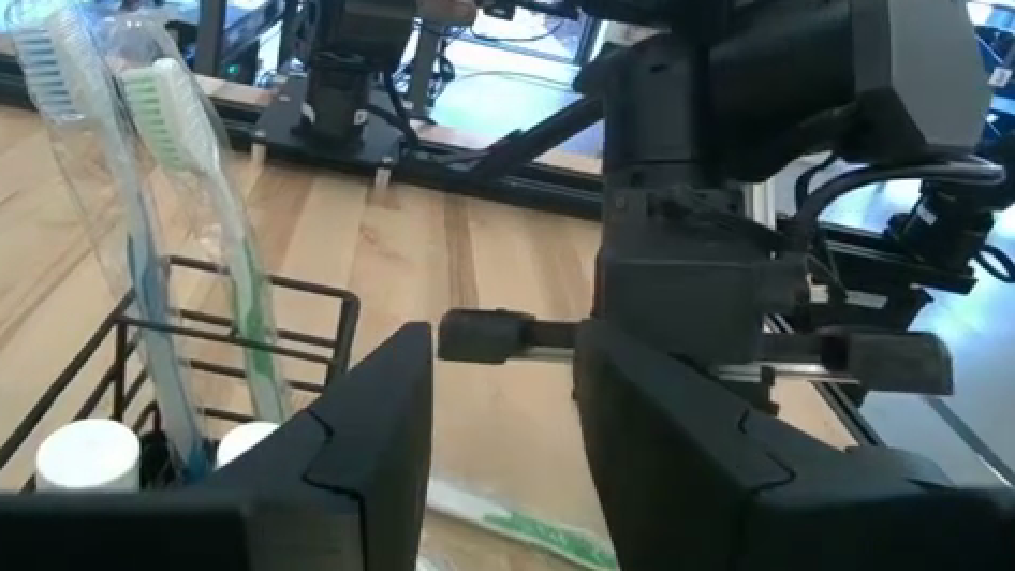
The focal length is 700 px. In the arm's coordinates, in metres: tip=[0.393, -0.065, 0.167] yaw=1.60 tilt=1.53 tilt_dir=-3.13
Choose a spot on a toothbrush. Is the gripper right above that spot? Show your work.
Toothbrush: at (159, 91)
Spot straight below the gripper: below the image
Offset right in the image: about -0.085 m
Offset up in the image: about 0.076 m
Image right, in the arm's axes = (cos(yaw), sin(yaw)) = (cos(1.60), sin(1.60)) = (-0.029, 1.000)
Image up, in the arm's axes = (-sin(yaw), cos(yaw)) = (-1.000, -0.029)
Move = offset right * image right + offset up * image up = -0.085 * (-0.029, 1.000) + 0.076 * (-1.000, -0.029) = (-0.074, -0.087) m
Goal = tip + move = (0.393, -0.065) + (-0.074, -0.087) = (0.319, -0.152) m
Length of the move = sqrt((-0.074)^2 + (-0.087)^2) = 0.114 m
Lined up (within 0.02 m)? 0.114 >= 0.02, so no
